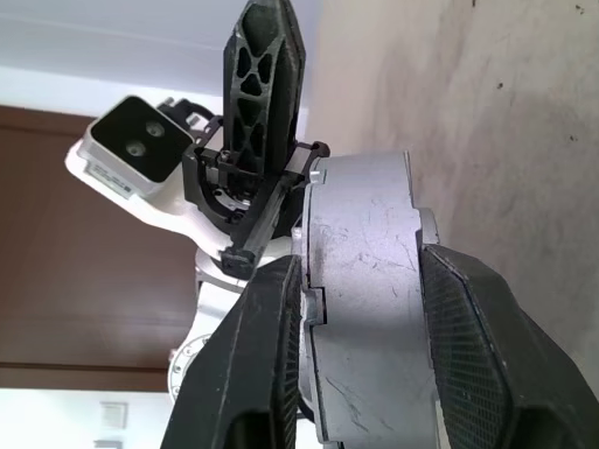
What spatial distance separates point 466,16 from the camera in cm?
19.9

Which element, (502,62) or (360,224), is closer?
(360,224)

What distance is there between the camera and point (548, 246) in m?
0.13

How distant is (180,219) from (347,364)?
138 mm

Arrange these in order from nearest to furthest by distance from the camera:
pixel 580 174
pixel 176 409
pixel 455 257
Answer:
pixel 176 409 → pixel 455 257 → pixel 580 174

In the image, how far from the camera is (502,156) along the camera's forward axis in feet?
0.53

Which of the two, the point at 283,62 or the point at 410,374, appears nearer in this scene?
the point at 410,374

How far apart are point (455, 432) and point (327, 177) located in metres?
0.06

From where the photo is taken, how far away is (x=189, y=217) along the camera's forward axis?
21.4 cm

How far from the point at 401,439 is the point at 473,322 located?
0.04 m

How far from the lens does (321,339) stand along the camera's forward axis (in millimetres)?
98

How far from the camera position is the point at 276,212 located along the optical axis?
18.0 centimetres

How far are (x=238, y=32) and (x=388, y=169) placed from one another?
0.07 m

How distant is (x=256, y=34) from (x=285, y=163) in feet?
0.17

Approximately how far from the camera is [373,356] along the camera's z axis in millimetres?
96

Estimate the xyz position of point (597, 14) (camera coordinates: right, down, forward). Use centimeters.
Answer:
(8.2, -5.8, 12.2)

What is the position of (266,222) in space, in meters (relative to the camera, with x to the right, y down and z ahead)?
(-0.012, -0.001, 0.172)

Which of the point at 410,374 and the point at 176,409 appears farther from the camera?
the point at 410,374

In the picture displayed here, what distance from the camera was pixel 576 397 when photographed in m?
0.06

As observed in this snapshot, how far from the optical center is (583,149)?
0.405 ft

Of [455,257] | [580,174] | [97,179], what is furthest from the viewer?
[97,179]

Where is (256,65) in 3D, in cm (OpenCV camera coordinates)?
(-1.4, -5.1, 14.9)
